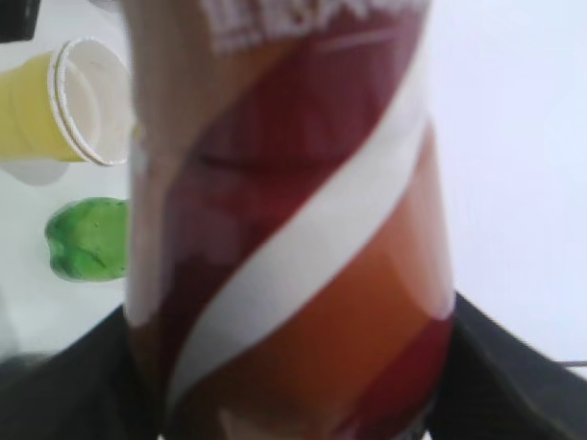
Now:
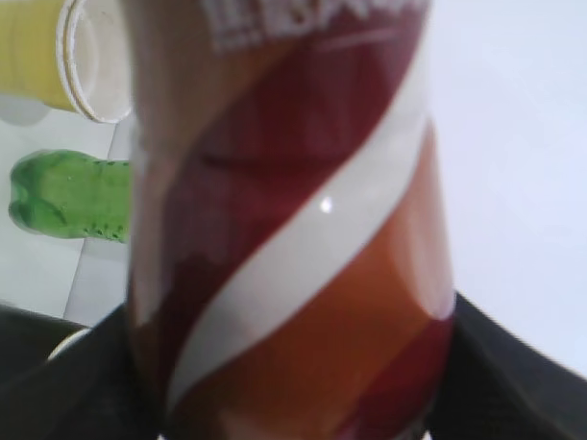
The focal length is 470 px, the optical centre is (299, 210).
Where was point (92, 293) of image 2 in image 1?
hidden
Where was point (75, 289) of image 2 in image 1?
hidden
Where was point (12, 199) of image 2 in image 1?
[52, 254]
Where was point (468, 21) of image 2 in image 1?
out of view
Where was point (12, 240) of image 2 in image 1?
[59, 292]
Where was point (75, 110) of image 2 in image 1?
[83, 160]
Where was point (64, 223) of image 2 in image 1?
[103, 266]
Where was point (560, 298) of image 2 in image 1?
out of view
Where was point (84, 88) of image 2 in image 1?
[87, 138]
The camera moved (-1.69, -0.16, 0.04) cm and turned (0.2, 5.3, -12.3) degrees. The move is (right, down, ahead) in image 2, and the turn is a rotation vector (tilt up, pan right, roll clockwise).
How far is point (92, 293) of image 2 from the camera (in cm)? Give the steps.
Same point in image 1: hidden, so can't triangulate
Depth ≈ 42.1 cm
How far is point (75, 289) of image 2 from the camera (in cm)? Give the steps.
Same point in image 1: hidden, so can't triangulate
Depth ≈ 41.8 cm
